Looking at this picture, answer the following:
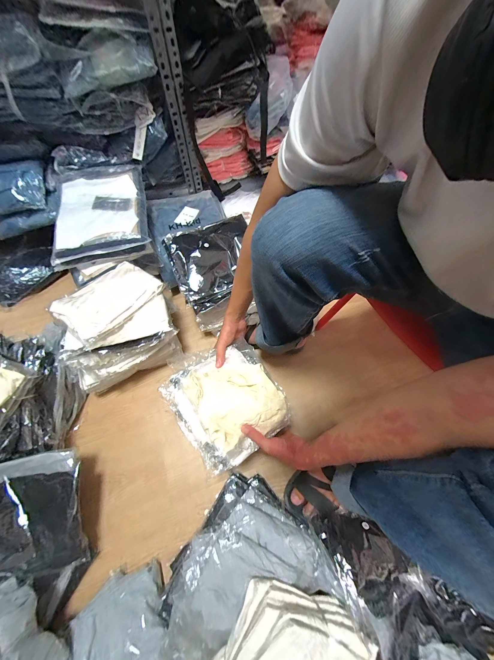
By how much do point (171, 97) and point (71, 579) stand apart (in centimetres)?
120.0

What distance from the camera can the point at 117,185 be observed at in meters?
0.69

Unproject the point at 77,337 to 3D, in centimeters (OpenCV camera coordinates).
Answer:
(-39.9, 1.7, 53.7)

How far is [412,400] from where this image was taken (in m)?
0.29

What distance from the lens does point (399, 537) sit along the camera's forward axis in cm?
30.1

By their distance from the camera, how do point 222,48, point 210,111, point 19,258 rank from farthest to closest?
point 19,258 > point 210,111 > point 222,48

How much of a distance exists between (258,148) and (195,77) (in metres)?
0.26

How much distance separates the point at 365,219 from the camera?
0.28m

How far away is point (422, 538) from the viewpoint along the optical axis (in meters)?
0.28

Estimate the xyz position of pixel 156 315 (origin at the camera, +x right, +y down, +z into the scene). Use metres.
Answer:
(-0.239, -0.038, 0.601)

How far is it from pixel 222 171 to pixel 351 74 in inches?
32.55

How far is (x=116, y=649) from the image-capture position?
40.2 centimetres

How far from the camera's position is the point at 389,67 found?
0.545ft

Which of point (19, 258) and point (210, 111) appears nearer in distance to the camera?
point (210, 111)

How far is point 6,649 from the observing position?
36.3 cm

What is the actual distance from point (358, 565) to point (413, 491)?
0.868 ft

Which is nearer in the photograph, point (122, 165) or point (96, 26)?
point (96, 26)

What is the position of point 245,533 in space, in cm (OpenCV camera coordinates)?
(-0.2, 39.7, 44.7)

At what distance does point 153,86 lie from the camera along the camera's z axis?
0.64 metres

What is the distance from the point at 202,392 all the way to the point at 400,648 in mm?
547

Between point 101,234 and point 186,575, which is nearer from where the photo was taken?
point 186,575

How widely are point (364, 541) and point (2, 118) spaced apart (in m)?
1.29

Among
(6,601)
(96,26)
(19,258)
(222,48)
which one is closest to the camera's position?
(6,601)
